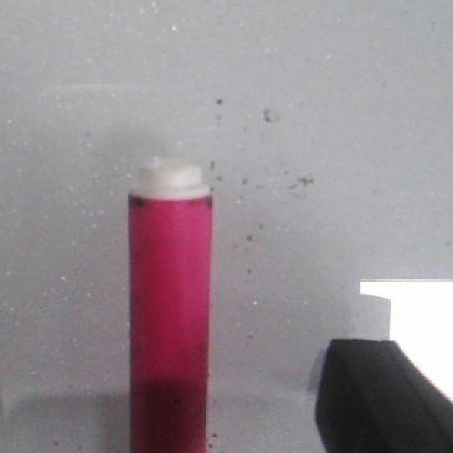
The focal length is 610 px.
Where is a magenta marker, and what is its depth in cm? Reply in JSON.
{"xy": [169, 196], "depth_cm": 11.0}
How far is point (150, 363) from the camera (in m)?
0.12
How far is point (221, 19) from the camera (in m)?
0.12
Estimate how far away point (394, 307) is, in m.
0.12
